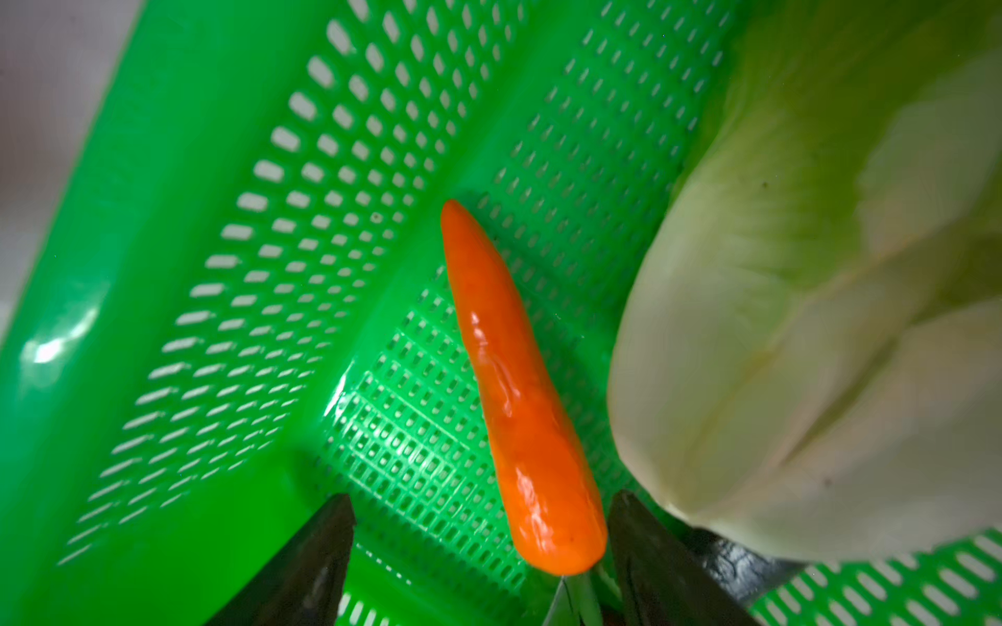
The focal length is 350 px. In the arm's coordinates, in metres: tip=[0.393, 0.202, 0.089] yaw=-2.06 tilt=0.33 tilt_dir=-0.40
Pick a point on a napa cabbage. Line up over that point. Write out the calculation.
Napa cabbage: pixel (813, 325)
Going straight down, the gripper lands at: (481, 405)
Error right in the image ≈ 0.069 m
Error up in the image ≈ 0.050 m
Image right, in the arm's axes = (cos(yaw), sin(yaw)) = (cos(-2.06), sin(-2.06)) = (-0.470, -0.883)
Image up, in the arm's axes = (-sin(yaw), cos(yaw)) = (0.883, -0.470)
Move = error right × image right + error up × image up = 0.069 × (-0.470, -0.883) + 0.050 × (0.883, -0.470) = (0.012, -0.084) m
Goal = tip + move = (0.393, 0.202) + (0.012, -0.084) = (0.405, 0.118) m
Length of the move = √(0.012² + (-0.084)²) = 0.085 m
Lined up before the move (within 0.02 m)? 0.085 ≥ 0.02, so no
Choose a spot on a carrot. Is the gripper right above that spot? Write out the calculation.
Carrot: pixel (515, 406)
Going straight down, the gripper lands at: (481, 405)
Error right in the image ≈ 0.013 m
Error up in the image ≈ 0.012 m
Image right, in the arm's axes = (cos(yaw), sin(yaw)) = (cos(-2.06), sin(-2.06)) = (-0.470, -0.883)
Image up, in the arm's axes = (-sin(yaw), cos(yaw)) = (0.883, -0.470)
Move = error right × image right + error up × image up = 0.013 × (-0.470, -0.883) + 0.012 × (0.883, -0.470) = (0.004, -0.017) m
Goal = tip + move = (0.393, 0.202) + (0.004, -0.017) = (0.397, 0.185) m
Length of the move = √(0.004² + (-0.017)²) = 0.017 m
Lined up (within 0.02 m)? 0.017 < 0.02, so yes
